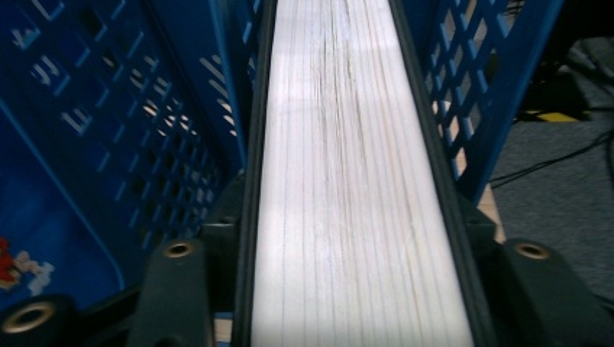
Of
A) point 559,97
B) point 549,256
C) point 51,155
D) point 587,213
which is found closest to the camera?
point 549,256

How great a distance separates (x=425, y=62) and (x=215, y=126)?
171mm

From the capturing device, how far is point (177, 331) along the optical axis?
5.1 cm

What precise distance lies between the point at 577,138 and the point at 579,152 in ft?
0.194

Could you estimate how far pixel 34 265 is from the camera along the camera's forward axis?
0.484ft

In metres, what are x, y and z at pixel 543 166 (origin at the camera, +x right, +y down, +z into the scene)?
(0.751, -0.020, 0.985)

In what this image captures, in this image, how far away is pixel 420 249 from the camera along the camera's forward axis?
6.6 centimetres

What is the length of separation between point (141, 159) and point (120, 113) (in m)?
0.029

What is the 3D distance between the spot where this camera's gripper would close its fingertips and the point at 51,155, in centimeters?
11.0

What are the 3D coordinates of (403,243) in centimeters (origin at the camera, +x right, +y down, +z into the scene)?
(2.1, 1.5, 6.7)

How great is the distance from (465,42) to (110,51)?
164mm

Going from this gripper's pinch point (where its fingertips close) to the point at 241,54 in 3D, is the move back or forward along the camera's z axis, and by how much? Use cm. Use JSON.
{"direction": "back", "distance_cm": 2.3}

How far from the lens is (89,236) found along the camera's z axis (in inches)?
6.98

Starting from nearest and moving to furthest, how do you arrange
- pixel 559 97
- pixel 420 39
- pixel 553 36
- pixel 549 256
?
pixel 549 256 < pixel 420 39 < pixel 553 36 < pixel 559 97

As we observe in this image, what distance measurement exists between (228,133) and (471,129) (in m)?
0.205

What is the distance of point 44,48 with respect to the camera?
119 millimetres

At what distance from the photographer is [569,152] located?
3.305 ft

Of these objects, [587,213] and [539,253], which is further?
[587,213]

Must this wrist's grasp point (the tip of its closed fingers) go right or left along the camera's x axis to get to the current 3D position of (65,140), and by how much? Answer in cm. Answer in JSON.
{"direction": "left", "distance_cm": 10.8}

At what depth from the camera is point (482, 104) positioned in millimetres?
108

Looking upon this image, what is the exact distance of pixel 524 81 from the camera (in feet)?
0.278

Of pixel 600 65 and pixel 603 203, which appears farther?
pixel 600 65

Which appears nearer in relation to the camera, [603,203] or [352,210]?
[352,210]

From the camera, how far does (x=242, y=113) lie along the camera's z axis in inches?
3.32

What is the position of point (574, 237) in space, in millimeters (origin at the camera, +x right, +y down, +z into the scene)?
(745, 179, 866)

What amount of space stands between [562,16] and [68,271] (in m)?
1.286

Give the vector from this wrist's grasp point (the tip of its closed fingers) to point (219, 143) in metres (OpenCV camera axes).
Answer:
(-0.087, -0.033, 0.172)
